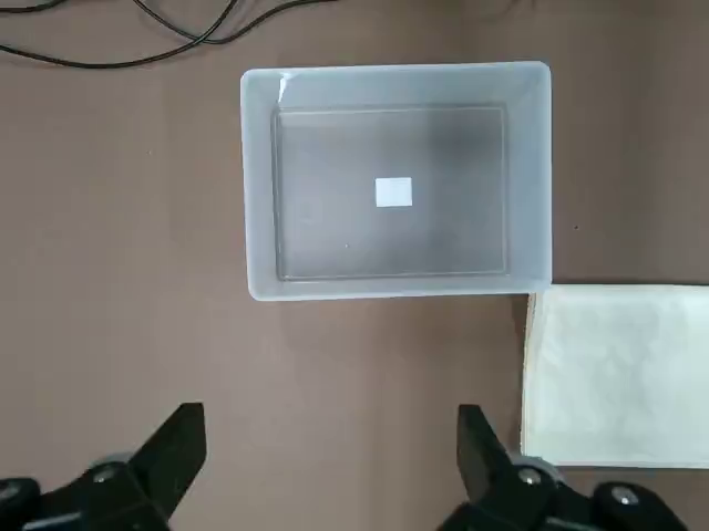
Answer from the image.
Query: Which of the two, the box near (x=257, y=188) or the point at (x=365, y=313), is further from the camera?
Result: point at (x=365, y=313)
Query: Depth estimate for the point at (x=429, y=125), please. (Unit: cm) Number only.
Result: 54.5
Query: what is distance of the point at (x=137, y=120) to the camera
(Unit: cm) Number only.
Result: 54.4
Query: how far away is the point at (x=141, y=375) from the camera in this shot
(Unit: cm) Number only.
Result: 56.3
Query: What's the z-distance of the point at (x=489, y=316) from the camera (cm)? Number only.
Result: 55.8
